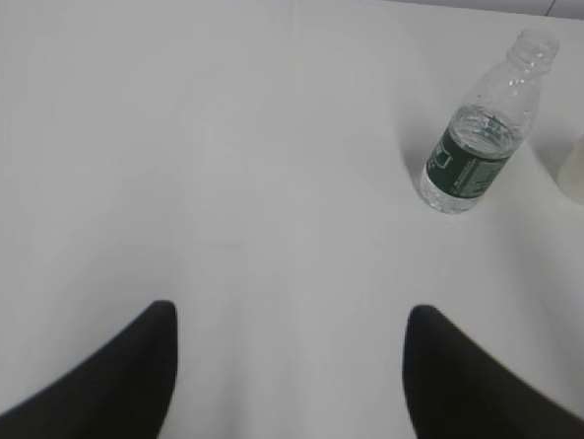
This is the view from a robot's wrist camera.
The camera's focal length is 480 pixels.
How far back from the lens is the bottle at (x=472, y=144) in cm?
37.2

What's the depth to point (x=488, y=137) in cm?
36.2

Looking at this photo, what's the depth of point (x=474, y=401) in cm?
8.5

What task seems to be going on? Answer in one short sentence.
The gripper seems to be about to pick up the plastic bottle.

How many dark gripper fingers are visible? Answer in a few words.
Two gripper fingers

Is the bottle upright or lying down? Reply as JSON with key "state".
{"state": "upright"}

